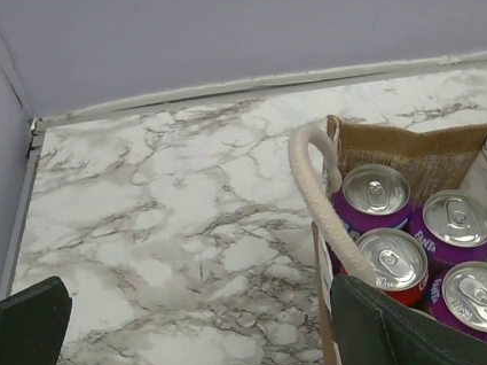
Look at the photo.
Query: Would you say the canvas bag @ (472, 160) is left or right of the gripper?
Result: right
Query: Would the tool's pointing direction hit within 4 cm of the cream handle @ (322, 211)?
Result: Nope
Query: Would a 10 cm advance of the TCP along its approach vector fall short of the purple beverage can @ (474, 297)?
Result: Nope
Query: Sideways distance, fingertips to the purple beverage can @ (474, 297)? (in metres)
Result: right: 0.184
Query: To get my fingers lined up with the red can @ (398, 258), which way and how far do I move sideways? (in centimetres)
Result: right: 13.9
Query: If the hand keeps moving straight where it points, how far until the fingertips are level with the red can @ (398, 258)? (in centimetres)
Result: 11.3
